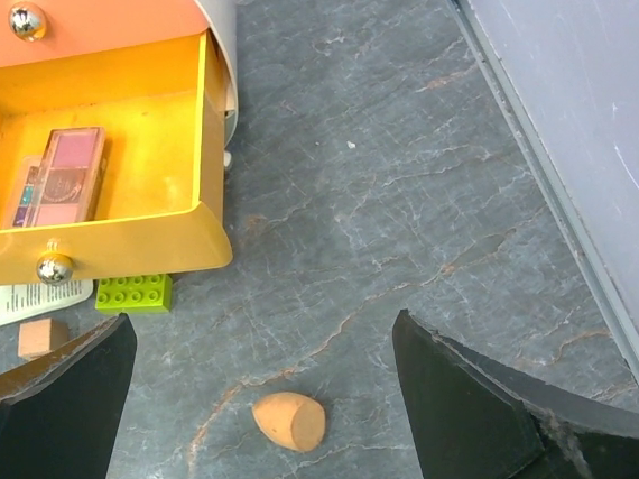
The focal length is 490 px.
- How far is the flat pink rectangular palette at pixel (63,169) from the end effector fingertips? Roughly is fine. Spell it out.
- twenty-nine centimetres
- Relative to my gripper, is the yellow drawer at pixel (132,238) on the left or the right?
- left
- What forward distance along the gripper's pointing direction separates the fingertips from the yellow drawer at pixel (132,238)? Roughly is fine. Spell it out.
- twelve centimetres
